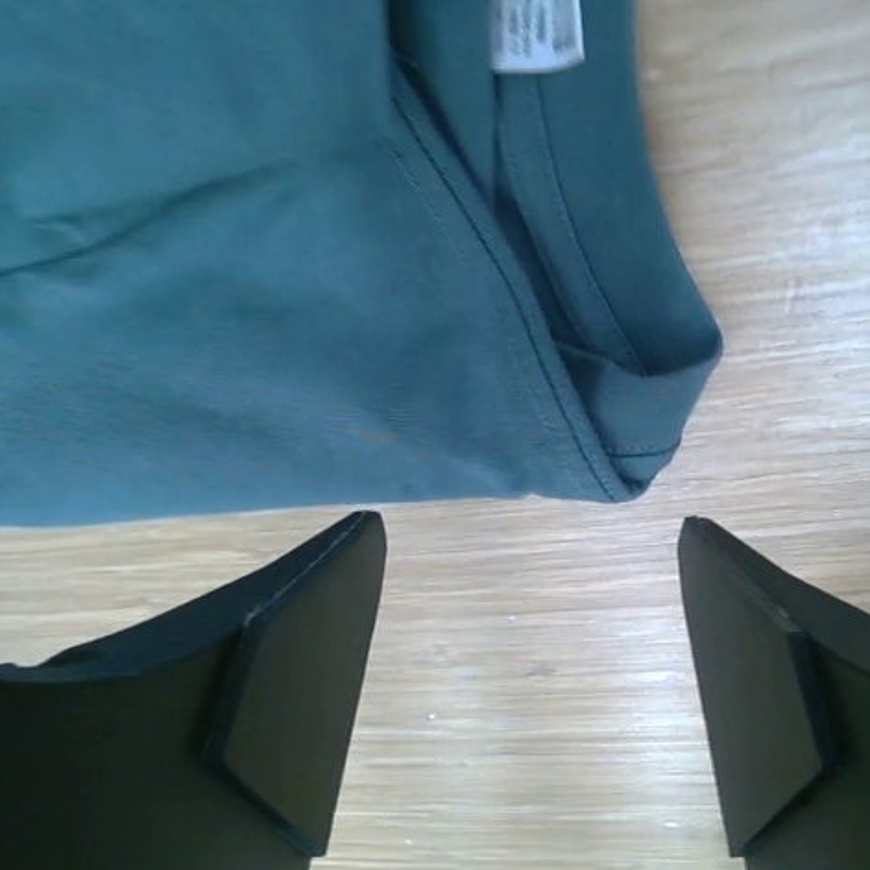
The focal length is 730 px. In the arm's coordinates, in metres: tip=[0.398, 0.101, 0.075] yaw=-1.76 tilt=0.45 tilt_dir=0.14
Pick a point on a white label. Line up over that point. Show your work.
White label: pixel (538, 36)
Spot straight below the gripper: (554, 441)
Error right in the picture ≈ -0.005 m
Error up in the picture ≈ 0.092 m
Picture right, in the arm's axes = (cos(yaw), sin(yaw)) = (cos(-1.76), sin(-1.76)) = (-0.188, -0.982)
Picture up, in the arm's axes = (-sin(yaw), cos(yaw)) = (0.982, -0.188)
Move = error right * picture right + error up * picture up = -0.005 * (-0.188, -0.982) + 0.092 * (0.982, -0.188) = (0.091, -0.012) m
Goal = tip + move = (0.398, 0.101) + (0.091, -0.012) = (0.489, 0.089) m
Distance to move = sqrt(0.091^2 + (-0.012)^2) = 0.092 m
Lined up to begin with (within 0.02 m)? 0.092 >= 0.02, so no
